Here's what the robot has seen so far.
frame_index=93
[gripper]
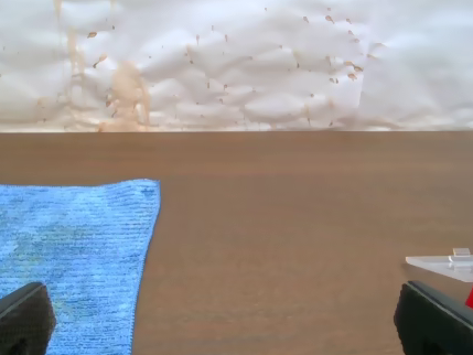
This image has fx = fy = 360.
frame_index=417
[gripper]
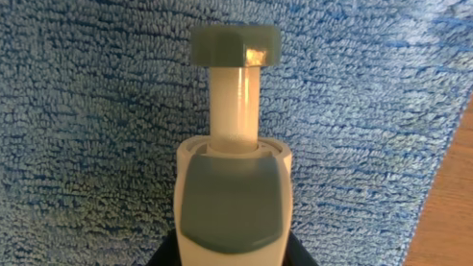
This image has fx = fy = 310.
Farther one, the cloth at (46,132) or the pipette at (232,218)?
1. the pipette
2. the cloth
2
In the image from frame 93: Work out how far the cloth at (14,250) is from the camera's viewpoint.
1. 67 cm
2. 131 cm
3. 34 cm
3
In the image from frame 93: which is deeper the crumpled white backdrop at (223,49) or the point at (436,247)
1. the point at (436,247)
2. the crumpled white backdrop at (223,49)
2
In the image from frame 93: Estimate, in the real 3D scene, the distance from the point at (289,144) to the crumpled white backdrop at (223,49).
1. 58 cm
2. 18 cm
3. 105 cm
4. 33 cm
2
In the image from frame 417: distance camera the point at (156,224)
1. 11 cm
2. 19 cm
1
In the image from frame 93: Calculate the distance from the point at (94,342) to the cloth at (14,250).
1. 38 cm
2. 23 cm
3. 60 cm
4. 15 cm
4
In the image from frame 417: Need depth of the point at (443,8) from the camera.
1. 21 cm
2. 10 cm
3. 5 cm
2
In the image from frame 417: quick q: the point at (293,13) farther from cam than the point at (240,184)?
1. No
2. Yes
2
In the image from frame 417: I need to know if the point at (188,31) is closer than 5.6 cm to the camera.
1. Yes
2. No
2
